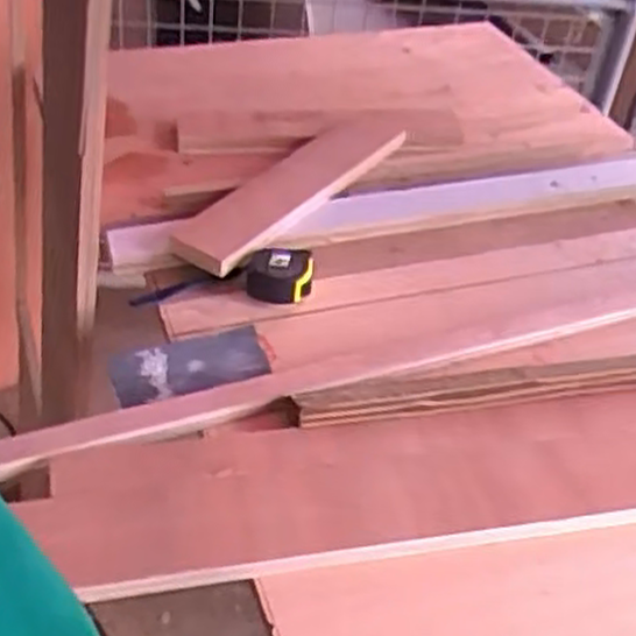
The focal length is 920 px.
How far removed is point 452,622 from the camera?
662 millimetres

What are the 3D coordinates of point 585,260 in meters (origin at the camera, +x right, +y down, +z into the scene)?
(0.286, -0.062, 0.996)

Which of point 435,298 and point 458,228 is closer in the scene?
point 435,298

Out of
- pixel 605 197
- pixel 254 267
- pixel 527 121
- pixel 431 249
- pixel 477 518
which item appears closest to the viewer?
pixel 477 518

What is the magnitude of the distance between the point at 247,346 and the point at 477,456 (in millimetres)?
231

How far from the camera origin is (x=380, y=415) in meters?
0.769

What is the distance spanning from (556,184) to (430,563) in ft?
1.783

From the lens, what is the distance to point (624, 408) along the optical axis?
808mm

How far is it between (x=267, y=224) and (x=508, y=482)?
0.358 metres

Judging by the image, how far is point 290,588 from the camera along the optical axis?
0.667m

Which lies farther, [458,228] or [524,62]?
[524,62]

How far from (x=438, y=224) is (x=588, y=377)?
10.35 inches

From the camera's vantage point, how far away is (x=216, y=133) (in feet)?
3.749

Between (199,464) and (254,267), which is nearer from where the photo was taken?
(199,464)

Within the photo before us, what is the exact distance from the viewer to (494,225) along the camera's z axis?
102.3 cm

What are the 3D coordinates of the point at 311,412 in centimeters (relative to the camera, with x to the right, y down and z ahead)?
(-0.6, 7.7, 75.8)

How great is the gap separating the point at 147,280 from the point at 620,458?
0.470 meters

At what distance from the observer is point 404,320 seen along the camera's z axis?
880 mm

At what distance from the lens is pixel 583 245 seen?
1.019 metres

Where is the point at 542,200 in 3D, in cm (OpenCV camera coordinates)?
(25.6, -13.5, 106.0)

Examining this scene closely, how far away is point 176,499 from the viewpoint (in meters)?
0.700

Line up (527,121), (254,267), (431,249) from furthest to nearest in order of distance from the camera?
1. (527,121)
2. (431,249)
3. (254,267)

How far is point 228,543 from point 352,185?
1.535 feet
